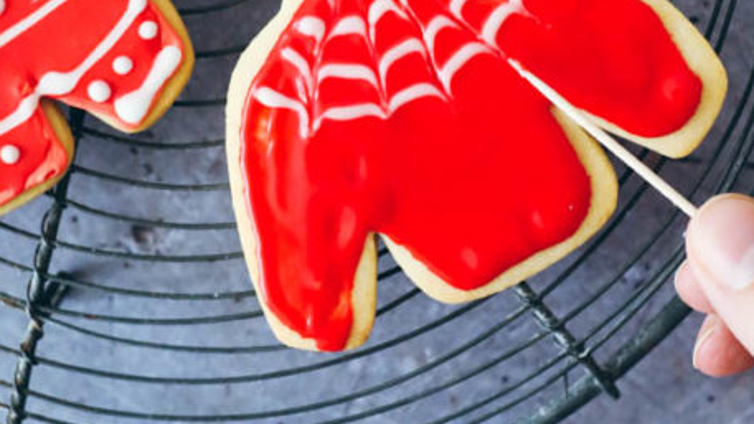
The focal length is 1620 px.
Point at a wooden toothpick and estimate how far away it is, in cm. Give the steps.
Pixel: (607, 142)
Edges: (507, 58), (695, 215)
Size in pixels = √((695 − 507)² + (215 − 58)²) = 245 px
Actual size ≈ 4.4 cm
Depth = focal length × actual size ÷ size in pixels = 1620 × 4.4 ÷ 245 = 29.1 cm
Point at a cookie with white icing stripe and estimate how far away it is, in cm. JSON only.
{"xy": [447, 109], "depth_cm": 32.7}
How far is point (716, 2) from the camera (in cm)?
35.6
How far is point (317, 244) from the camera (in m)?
0.327
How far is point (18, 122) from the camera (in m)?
0.330
